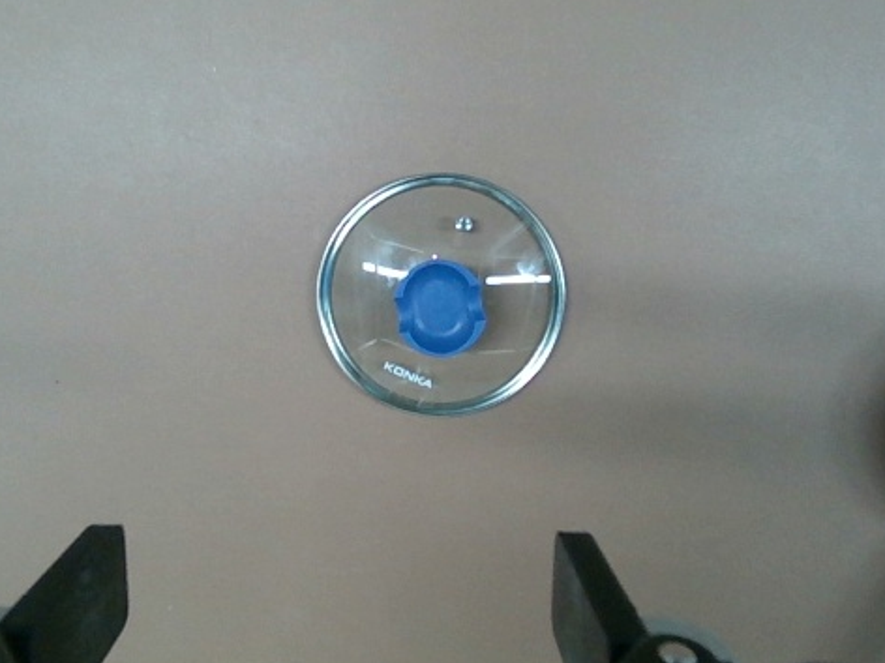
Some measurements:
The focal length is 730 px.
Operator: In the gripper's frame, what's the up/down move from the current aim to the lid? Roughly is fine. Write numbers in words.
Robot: up: four centimetres
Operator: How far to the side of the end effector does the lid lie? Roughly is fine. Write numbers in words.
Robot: right: four centimetres
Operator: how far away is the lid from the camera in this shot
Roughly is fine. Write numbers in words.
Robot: forty-five centimetres
